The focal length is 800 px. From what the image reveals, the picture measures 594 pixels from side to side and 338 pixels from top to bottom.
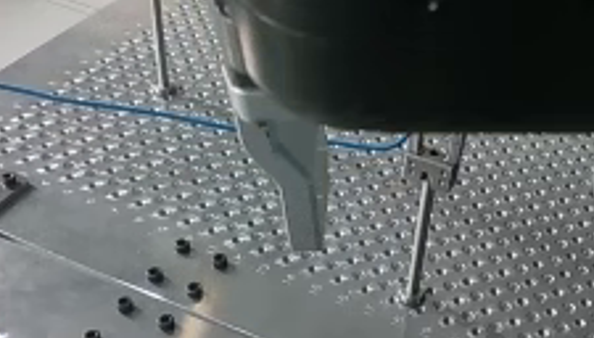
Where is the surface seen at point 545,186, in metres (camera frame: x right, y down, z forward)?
(0.200, 0.014, 0.631)

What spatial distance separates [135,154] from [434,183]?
27.6cm

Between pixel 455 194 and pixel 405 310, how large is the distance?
130 mm

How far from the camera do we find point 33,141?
0.660m

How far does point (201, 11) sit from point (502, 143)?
343 mm

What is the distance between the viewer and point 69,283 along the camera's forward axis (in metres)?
0.544

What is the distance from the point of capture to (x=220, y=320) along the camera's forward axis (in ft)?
1.709

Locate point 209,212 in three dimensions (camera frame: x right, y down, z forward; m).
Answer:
(-0.063, 0.032, 0.602)

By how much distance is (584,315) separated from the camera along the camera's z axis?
1.726 ft

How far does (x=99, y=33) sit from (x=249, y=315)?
1.243 ft

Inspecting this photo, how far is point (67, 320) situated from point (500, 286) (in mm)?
283

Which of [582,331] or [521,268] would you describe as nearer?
[582,331]

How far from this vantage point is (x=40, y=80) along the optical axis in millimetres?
726

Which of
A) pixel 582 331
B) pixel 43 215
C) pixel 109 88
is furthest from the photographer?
pixel 109 88

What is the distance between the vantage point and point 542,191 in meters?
0.625

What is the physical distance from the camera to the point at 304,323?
521 millimetres

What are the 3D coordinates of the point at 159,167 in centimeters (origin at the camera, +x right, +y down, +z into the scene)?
(-10.5, -0.1, 64.0)

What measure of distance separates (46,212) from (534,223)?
1.169ft

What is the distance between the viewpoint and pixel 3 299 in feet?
1.746

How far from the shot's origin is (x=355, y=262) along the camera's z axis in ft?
1.850

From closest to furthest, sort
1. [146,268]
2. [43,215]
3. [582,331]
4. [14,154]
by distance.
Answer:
[582,331], [146,268], [43,215], [14,154]

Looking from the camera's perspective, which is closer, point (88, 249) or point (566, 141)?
point (88, 249)
